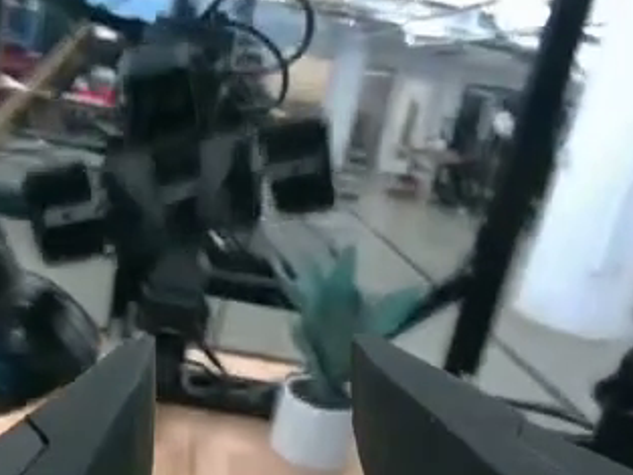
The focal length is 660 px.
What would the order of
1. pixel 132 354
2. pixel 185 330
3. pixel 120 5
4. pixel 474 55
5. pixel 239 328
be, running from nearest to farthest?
pixel 132 354
pixel 185 330
pixel 239 328
pixel 120 5
pixel 474 55

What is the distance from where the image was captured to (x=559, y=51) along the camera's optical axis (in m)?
0.729

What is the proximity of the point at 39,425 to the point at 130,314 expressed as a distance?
76.4 centimetres

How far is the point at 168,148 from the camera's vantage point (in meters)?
0.339

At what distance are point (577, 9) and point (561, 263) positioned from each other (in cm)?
335.9

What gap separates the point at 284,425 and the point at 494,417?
2.217 ft

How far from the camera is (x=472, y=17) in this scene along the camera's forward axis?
434.3 centimetres

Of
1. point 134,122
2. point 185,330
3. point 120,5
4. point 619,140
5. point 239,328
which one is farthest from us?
point 619,140

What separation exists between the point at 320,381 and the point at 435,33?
3983 millimetres

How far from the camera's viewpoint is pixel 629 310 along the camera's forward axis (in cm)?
386.5

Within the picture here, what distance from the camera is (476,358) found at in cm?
81.4

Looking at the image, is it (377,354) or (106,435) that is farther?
(377,354)

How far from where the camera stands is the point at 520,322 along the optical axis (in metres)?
3.909

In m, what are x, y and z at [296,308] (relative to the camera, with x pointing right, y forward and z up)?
(-0.025, 0.730, -0.078)

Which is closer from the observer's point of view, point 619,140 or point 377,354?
point 377,354

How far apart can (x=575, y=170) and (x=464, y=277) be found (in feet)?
10.594

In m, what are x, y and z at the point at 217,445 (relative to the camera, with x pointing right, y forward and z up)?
(-0.110, 0.706, -0.229)

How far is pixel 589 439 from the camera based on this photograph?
2.943ft

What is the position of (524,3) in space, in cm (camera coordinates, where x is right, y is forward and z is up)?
(125.0, 436.0, 144.8)

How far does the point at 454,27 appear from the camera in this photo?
435.7 centimetres

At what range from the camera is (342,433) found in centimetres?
71.7

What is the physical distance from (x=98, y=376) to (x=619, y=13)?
3964mm

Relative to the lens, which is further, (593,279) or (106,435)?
(593,279)
